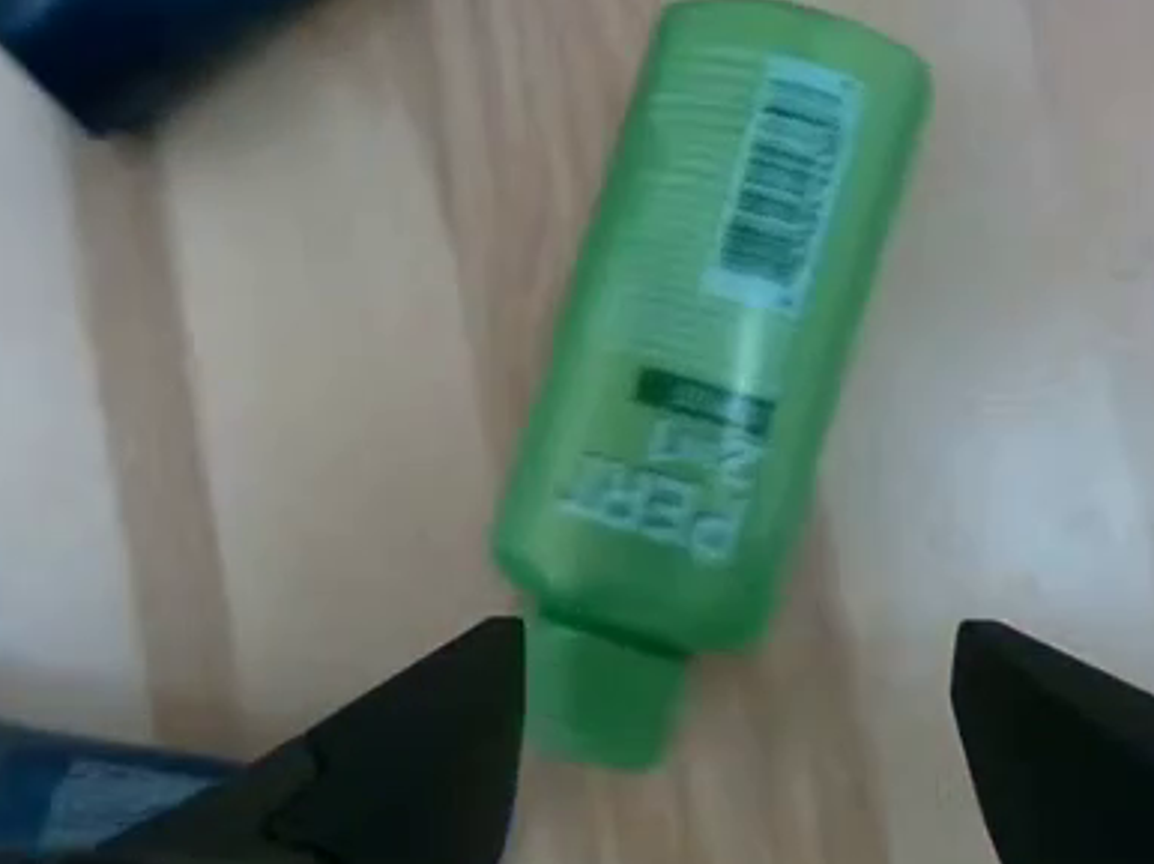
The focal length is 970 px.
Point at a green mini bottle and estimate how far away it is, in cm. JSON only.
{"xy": [701, 369], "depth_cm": 11.5}
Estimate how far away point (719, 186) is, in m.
0.117
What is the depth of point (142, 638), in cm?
14.8
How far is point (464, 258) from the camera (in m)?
0.147
